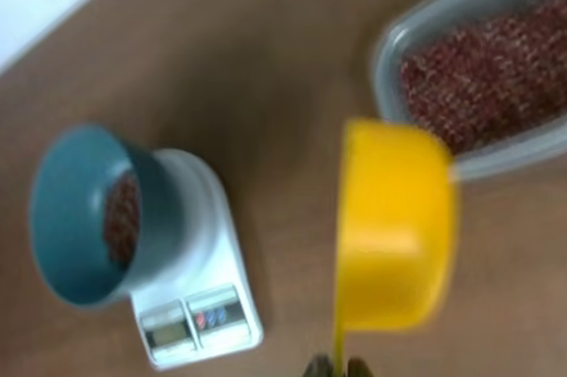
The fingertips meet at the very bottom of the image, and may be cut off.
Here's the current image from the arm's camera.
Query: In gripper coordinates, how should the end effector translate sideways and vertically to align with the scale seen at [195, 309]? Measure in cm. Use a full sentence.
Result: It's 15.5 centimetres left and 18.8 centimetres down in the gripper's frame.
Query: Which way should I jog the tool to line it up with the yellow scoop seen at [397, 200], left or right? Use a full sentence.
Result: Horizontally, the yellow scoop seen at [397, 200] is offset from the gripper to the right.
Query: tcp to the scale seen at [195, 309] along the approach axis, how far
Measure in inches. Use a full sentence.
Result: Along the tool axis, the scale seen at [195, 309] sits beyond the tool tip by 11.0 inches.
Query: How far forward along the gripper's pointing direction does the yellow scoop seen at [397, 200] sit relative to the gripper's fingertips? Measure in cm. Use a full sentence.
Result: Projected onto the approach axis, the distance from the fingertips to the yellow scoop seen at [397, 200] comes to 2.6 centimetres.
